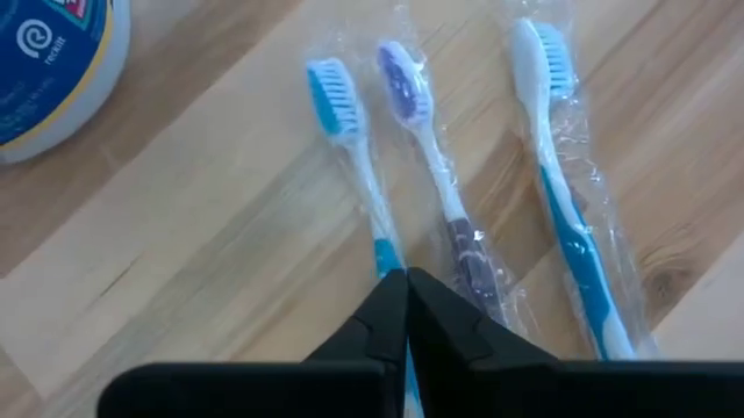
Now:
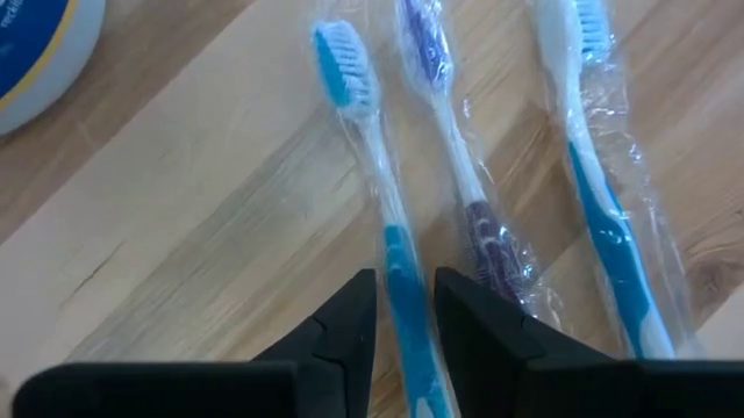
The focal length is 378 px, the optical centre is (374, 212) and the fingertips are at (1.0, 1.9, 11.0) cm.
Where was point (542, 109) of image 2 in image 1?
[518, 137]
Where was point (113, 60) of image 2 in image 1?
[135, 90]
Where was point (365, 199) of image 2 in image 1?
[358, 215]
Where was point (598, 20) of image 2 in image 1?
[563, 62]
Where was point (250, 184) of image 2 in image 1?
[256, 203]
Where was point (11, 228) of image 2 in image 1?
[37, 241]
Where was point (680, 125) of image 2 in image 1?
[634, 152]
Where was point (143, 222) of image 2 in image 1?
[162, 234]
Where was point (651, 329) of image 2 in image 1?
[612, 330]
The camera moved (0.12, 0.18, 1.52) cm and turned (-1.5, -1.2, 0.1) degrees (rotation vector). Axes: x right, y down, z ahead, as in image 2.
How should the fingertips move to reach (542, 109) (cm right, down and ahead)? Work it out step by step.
Same point in image 1: (518, 137)
Lens distortion: small
With the camera's turn undone = (518, 137) rotated by (1.5, 1.2, -0.1) degrees = (528, 126)
Shift in y = 126 - 109 = 17 px
Pixels from centre = 126 - 212 = -86 px
Depth = (focal length * move down - pixels from centre * move ahead) / shift = (378 * 0.18 - (-86) * 1.52) / 17 = (68.04 - (-130.72)) / 17 = 198.76 / 17 = 11.7 cm
Right of the camera = (x - centre x) * depth / focal length = (542 - 374) * 11.7 / 378 = 5.2 cm
Down from the camera = (y - centre y) * depth / focal length = (109 - 212) * 11.7 / 378 = -3.2 cm
From the fingertips = (right, down, depth) - fingertips = (5.2, -3.2, 11.7) - (1.0, 1.9, 11.0) = (4.2, -5.1, 0.7) cm
Is that point where the fingertips would close? no
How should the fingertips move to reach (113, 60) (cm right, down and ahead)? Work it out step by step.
Same point in image 1: (135, 90)
Lens distortion: small
With the camera's turn undone = (135, 90) rotated by (1.5, 1.2, -0.1) degrees = (144, 81)
Shift in x = 144 - 113 = 31 px
Pixels from centre = 144 - 374 = -230 px
Depth = (focal length * move right - pixels from centre * move ahead) / shift = (378 * 0.12 - (-230) * 1.52) / 31 = (45.36 - (-349.6)) / 31 = 394.96 / 31 = 12.7 cm
Right of the camera ~ -8.9 cm
Down from the camera ~ -5.2 cm
From the fingertips = (right, down, depth) - fingertips = (-8.9, -5.2, 12.7) - (1.0, 1.9, 11.0) = (-9.9, -7.1, 1.7) cm
Is that point where the fingertips would close? no
